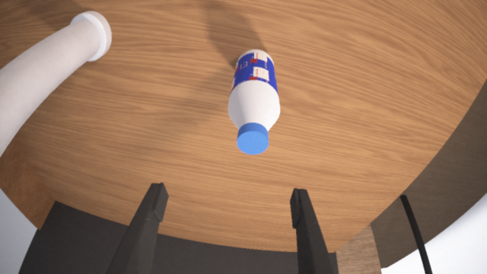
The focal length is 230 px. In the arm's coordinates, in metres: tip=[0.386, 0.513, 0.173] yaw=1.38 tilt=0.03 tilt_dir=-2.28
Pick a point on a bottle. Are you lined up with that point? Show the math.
Bottle: pixel (253, 100)
Spot straight below the gripper: (246, 48)
Gap right in the picture ≈ 0.014 m
Gap up in the picture ≈ -0.009 m
Picture right, in the arm's axes = (cos(yaw), sin(yaw)) = (cos(1.38), sin(1.38)) = (0.190, 0.982)
Picture up, in the arm's axes = (-sin(yaw), cos(yaw)) = (-0.982, 0.190)
Move = gap right × picture right + gap up × picture up = 0.014 × (0.190, 0.982) + (-0.009) × (-0.982, 0.190) = (0.011, 0.012) m
New position = tip + move = (0.386, 0.513) + (0.011, 0.012) = (0.397, 0.525) m
Length of the move = √(0.011² + 0.012²) = 0.016 m
Lined up (within 0.02 m)? 0.016 < 0.02, so yes
